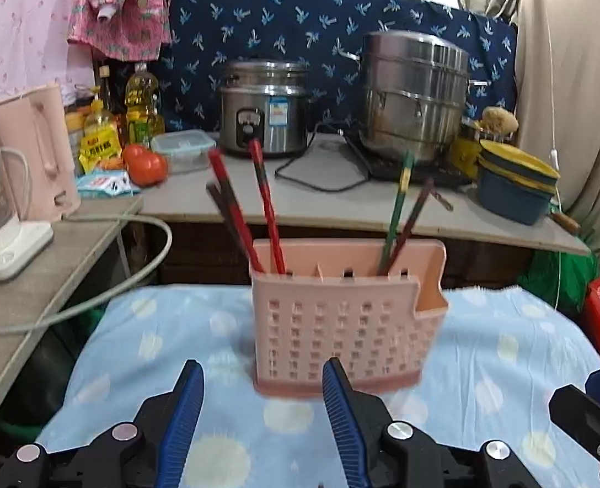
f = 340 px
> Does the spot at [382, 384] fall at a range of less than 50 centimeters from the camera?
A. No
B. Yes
B
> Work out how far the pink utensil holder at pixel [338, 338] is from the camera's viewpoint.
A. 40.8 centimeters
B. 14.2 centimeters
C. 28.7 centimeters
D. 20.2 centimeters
C
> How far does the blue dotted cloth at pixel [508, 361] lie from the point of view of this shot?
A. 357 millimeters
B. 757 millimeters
A
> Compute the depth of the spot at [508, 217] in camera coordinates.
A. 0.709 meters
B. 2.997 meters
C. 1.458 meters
A
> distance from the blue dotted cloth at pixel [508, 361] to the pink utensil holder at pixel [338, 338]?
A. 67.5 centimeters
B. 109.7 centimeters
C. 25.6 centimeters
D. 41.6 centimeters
C
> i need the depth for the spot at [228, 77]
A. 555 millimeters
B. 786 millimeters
B
